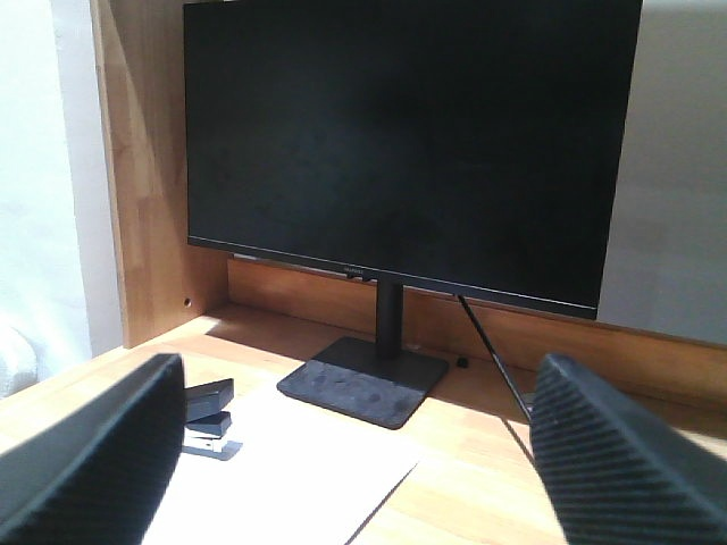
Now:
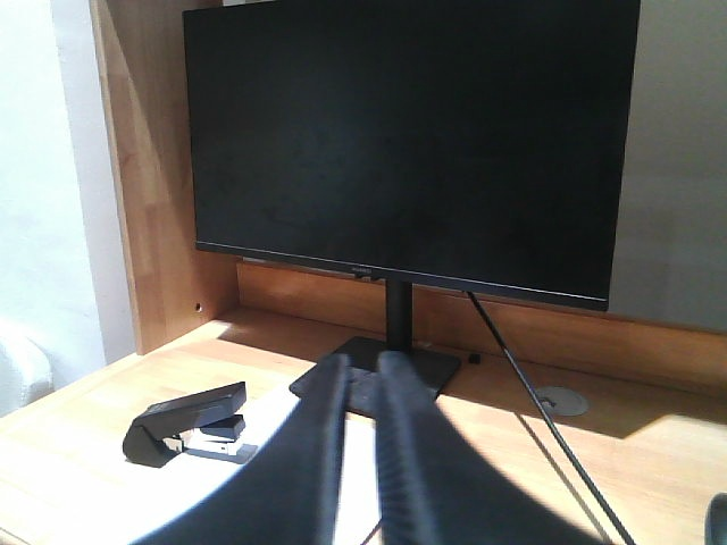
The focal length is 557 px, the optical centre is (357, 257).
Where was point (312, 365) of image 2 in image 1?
[301, 363]
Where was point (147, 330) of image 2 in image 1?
[135, 324]
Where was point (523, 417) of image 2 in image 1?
[509, 422]
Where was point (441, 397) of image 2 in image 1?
[428, 400]
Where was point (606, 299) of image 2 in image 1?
[595, 307]
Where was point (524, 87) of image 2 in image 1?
[522, 95]
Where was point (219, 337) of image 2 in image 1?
[208, 333]
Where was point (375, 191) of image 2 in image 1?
[370, 192]
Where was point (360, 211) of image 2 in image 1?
[354, 212]
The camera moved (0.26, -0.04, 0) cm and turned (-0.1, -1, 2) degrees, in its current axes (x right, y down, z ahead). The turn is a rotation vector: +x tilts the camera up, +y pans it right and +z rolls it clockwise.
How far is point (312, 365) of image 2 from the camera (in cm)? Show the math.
Same point in image 1: (301, 363)
Lens distortion: small
Without the rotation = (301, 363) rotated by (0.1, 1, -2) degrees = (315, 364)
Disparity in x = 315 − 312 = 3 px, too small to triangulate
Depth ≈ 78.1 cm
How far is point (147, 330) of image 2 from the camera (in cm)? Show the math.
Same point in image 1: (135, 324)
Lens distortion: small
Without the rotation = (135, 324) rotated by (0.1, 1, -2) degrees = (149, 330)
Disparity in x = 149 − 147 = 2 px, too small to triangulate
Depth ≈ 81.9 cm
